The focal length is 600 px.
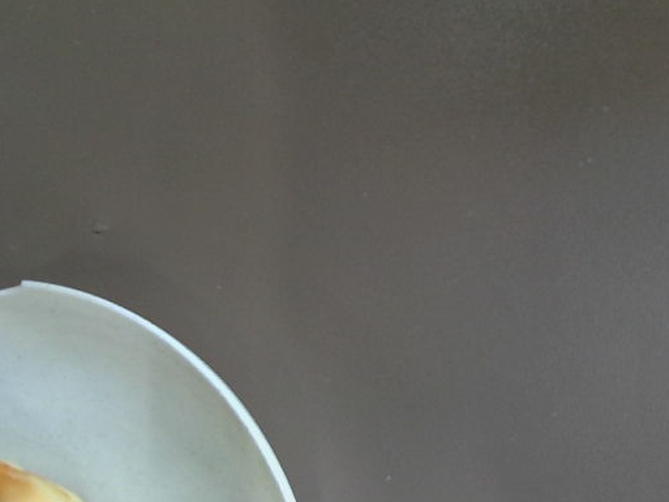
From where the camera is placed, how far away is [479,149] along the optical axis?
18.6 centimetres

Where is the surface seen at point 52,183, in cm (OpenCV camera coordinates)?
(-10.0, -2.4, 21.7)

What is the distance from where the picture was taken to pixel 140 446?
19.7 centimetres

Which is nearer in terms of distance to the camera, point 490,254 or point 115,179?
point 490,254

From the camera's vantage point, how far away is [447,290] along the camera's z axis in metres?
0.185

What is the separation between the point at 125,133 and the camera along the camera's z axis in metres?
0.213

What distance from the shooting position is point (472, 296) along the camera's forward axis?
18.3 centimetres

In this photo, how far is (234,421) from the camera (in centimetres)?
18.6

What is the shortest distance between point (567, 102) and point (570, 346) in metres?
0.073

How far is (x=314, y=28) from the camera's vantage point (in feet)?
0.660

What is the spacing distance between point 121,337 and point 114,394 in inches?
0.82

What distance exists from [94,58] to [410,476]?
17.9 centimetres

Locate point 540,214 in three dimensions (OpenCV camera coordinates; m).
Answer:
(0.062, -0.011, 0.181)

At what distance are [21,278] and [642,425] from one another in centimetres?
20.9

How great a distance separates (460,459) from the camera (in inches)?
7.05

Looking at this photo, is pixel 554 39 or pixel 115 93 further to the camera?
pixel 115 93

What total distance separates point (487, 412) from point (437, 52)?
0.369 feet

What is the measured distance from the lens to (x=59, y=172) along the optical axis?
217mm

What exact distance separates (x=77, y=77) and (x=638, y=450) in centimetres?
22.0

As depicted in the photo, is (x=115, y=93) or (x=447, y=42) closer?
(x=447, y=42)

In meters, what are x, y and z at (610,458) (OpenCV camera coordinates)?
(0.080, 0.060, 0.170)
